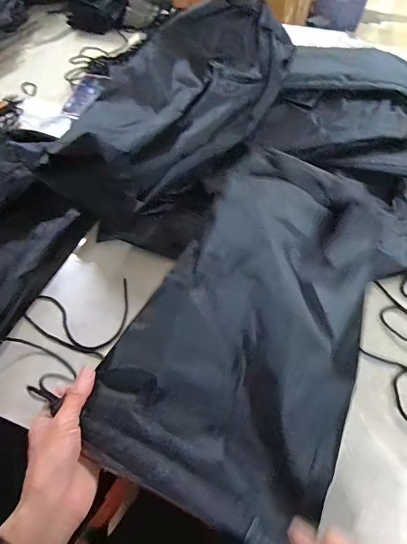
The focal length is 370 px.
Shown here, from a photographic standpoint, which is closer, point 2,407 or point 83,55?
point 2,407

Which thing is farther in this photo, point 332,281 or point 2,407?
point 2,407

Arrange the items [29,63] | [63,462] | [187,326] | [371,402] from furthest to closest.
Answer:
[29,63]
[371,402]
[187,326]
[63,462]

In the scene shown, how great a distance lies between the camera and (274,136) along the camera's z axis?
21.82 inches

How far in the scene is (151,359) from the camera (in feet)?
1.240

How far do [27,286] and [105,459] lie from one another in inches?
10.80

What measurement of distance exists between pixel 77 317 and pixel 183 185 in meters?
0.243

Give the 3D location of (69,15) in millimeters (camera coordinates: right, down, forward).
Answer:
(-399, -763, 1037)

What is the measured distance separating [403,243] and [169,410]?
0.416 metres

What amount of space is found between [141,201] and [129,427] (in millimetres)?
303

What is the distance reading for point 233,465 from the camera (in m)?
0.359

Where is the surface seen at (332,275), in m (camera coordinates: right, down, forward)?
(0.144, 0.003, 0.406)

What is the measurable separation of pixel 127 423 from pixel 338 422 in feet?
0.685

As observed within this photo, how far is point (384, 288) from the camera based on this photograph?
52.2cm

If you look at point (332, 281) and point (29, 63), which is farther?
point (29, 63)

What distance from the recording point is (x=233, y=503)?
348 mm

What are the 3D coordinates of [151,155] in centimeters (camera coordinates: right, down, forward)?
(-7.5, -16.8, 51.5)

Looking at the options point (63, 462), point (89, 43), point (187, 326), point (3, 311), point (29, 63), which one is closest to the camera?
point (63, 462)

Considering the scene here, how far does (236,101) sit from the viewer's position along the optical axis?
21.14 inches

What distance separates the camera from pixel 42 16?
1.053 meters

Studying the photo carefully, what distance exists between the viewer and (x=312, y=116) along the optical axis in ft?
1.836

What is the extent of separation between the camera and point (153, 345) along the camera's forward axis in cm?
38.2

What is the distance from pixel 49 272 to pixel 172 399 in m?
0.291
